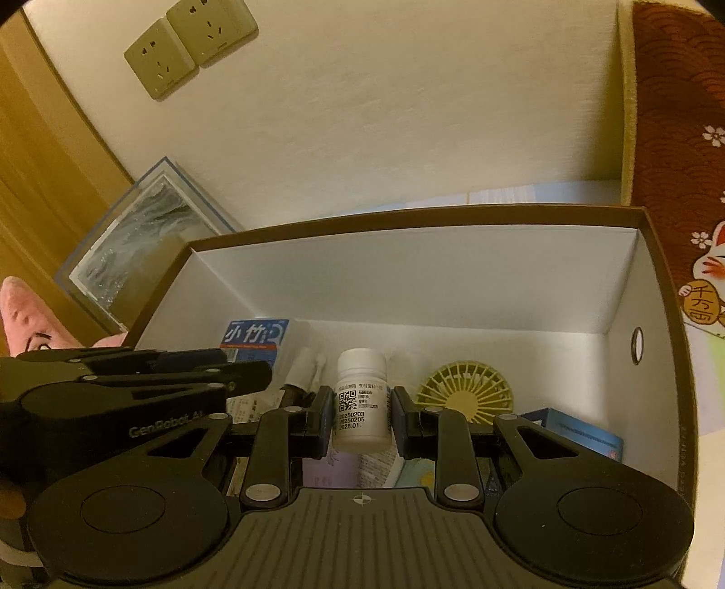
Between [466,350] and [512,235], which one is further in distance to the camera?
[466,350]

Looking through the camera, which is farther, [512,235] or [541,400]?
[541,400]

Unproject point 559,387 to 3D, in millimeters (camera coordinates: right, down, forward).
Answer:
(134, 50, 198)

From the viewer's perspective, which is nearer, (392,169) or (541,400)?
(541,400)

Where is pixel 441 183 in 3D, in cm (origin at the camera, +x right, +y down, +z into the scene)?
(9.0, -14.7, 35.7)

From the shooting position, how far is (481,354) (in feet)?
0.774

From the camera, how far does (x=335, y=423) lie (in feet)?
0.419

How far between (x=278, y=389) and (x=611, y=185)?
15.61 inches

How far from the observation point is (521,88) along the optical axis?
0.242 metres

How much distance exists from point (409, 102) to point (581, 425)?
30.8 cm

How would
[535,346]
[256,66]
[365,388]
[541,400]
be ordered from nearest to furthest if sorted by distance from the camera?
[365,388] → [541,400] → [535,346] → [256,66]

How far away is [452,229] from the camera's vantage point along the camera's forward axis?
0.173 m

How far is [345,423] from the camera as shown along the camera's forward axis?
0.411 ft

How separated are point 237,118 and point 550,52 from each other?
1.103ft

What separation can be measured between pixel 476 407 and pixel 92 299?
432 millimetres

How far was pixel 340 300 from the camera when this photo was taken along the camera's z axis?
27.0 cm

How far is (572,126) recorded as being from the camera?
25.5 centimetres

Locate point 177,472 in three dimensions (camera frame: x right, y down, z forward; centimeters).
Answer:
(-3.8, 3.3, 5.7)

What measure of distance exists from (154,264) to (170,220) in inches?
2.37

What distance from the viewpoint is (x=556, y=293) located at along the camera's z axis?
0.187 m

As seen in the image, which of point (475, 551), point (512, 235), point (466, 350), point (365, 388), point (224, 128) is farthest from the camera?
point (224, 128)

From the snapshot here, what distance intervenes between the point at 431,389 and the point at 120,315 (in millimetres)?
382

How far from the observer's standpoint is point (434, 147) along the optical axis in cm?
32.1
